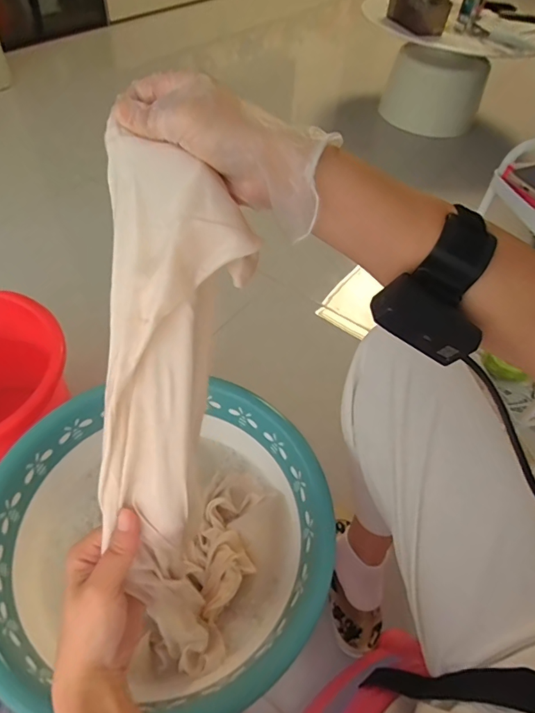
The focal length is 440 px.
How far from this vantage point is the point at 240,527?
536 mm

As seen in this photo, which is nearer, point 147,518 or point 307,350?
point 147,518

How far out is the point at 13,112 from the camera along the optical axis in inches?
74.74

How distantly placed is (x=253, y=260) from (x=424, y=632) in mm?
418

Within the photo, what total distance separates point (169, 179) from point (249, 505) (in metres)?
0.423

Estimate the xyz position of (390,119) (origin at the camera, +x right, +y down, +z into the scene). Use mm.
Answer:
(547, -1058, 1983)

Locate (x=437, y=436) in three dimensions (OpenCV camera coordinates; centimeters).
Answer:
(17.7, 8.4, 46.4)

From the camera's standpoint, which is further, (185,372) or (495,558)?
(495,558)

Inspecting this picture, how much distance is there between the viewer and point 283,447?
557 millimetres

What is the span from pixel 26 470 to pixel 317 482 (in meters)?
0.337

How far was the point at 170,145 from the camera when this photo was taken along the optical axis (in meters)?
0.271

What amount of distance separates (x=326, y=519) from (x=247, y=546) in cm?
10.3

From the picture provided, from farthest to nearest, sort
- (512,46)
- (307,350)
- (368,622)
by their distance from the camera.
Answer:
(512,46), (307,350), (368,622)

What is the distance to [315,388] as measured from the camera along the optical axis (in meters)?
1.095

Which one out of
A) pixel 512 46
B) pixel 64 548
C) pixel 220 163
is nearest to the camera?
pixel 220 163

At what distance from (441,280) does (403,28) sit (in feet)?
5.761

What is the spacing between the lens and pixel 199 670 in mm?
449

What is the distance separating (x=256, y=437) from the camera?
0.587 meters

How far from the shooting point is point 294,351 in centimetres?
107.9

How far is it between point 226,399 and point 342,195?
0.359 meters

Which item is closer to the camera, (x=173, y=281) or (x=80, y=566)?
(x=173, y=281)

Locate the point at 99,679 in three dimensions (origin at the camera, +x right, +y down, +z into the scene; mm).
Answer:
(-111, 212, 292)

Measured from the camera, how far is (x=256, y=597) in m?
0.506
